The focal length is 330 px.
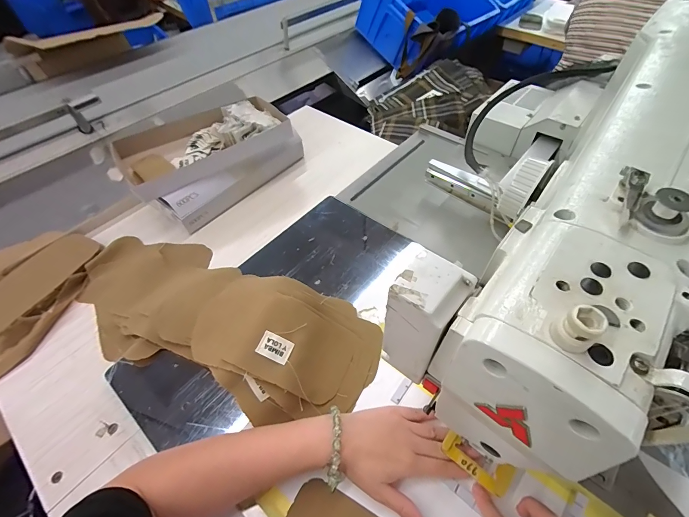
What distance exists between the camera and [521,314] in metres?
0.197

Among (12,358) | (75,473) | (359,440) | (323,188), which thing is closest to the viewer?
(359,440)

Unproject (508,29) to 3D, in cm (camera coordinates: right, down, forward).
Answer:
(73.8, -103.5, 149.5)

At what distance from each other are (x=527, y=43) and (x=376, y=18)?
750 millimetres

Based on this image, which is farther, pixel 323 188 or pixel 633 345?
pixel 323 188

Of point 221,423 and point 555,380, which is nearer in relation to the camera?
point 555,380

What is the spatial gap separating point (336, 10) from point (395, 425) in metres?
1.529

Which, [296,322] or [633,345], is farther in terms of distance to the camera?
[296,322]

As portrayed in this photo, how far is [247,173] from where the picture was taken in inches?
25.78

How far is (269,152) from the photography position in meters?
0.664

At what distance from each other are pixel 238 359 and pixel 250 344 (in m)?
0.022

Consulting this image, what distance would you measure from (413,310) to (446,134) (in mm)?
677

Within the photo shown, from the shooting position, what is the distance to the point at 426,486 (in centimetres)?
35.3

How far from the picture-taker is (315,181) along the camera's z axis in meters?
0.713

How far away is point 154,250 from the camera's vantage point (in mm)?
591

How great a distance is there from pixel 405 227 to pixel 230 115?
434 mm

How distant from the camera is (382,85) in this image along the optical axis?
1.310 m

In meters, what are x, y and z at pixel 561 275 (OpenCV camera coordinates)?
(0.136, 0.011, 0.208)

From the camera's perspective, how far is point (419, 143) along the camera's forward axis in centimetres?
76.0

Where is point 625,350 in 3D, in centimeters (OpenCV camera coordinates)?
(15.1, 5.0, 17.8)

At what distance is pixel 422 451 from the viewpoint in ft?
1.164

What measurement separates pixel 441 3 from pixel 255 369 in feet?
5.753

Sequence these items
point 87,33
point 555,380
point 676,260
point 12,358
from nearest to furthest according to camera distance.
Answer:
point 555,380 < point 676,260 < point 12,358 < point 87,33
